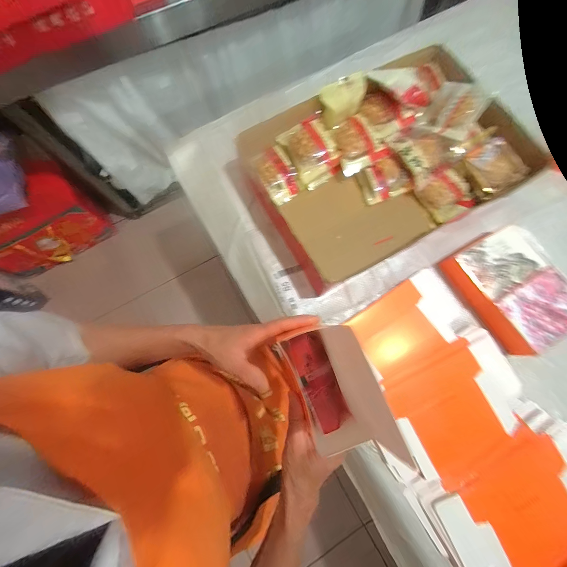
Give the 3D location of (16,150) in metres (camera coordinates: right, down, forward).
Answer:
(-1.115, -0.554, 1.023)

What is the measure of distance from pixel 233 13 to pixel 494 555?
1310 mm

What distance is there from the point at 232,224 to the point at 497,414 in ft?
1.864

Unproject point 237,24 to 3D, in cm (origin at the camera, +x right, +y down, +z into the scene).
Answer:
(-14.3, -80.2, 75.9)

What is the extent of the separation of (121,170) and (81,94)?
27.4 centimetres

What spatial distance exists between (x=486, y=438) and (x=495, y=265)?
0.281 m

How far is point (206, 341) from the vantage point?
0.298m

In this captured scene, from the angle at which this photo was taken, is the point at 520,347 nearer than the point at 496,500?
No

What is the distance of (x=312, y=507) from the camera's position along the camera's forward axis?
261mm

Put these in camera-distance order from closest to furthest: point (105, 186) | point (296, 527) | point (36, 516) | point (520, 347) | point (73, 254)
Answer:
point (36, 516), point (296, 527), point (520, 347), point (105, 186), point (73, 254)

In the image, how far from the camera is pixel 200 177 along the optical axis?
54.0 cm

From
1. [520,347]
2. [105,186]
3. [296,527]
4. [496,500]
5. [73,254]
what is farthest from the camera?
[73,254]

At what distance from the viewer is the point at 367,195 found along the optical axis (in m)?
0.499

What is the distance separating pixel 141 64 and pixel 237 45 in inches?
12.34

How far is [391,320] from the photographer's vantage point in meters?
0.439

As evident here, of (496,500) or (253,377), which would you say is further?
(496,500)

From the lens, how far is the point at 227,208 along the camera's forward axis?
0.517m

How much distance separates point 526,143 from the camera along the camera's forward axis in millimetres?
456

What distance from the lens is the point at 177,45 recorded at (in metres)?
0.734

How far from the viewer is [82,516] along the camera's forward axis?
0.444ft

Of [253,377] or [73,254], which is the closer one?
[253,377]

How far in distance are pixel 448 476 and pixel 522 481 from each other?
0.349ft

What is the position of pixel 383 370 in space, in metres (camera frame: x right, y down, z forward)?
(0.170, 0.147, 0.415)
